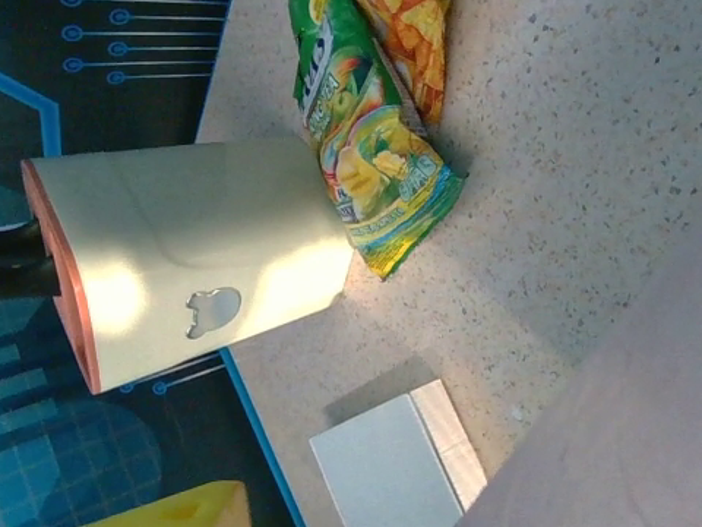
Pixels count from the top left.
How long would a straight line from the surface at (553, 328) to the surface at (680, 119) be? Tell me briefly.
Best guess: 12.4 cm.
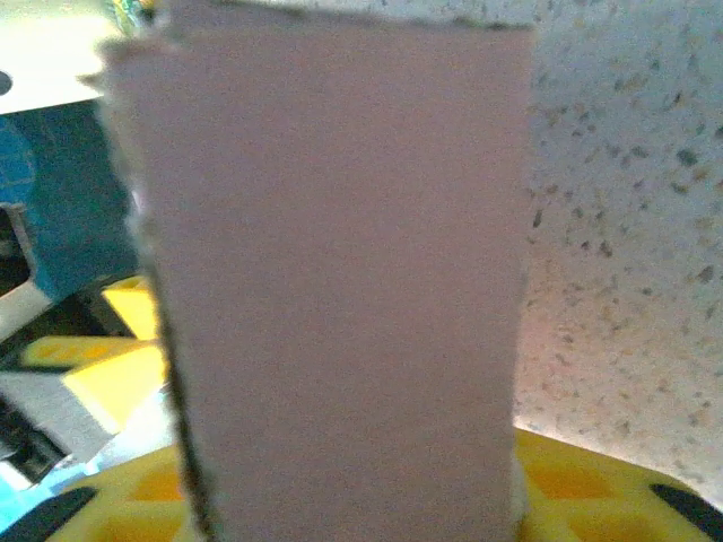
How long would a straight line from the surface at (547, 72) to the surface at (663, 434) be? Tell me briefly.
Best guess: 8.6 cm.
